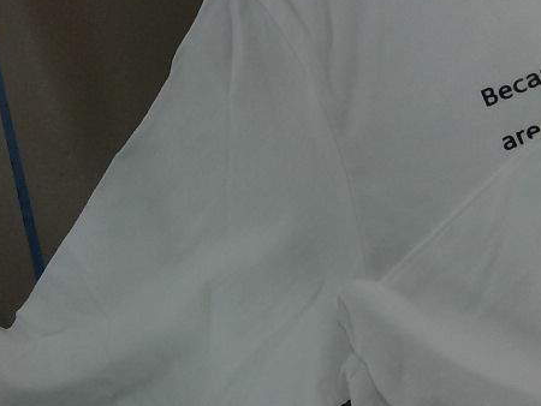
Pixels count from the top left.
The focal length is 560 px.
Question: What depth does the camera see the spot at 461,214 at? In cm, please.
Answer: 26.8

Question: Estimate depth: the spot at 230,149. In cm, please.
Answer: 32.6

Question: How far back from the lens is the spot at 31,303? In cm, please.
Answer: 39.0

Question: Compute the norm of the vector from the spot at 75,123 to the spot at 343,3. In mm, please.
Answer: 202

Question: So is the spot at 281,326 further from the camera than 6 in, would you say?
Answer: yes

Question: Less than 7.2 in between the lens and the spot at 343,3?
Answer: no

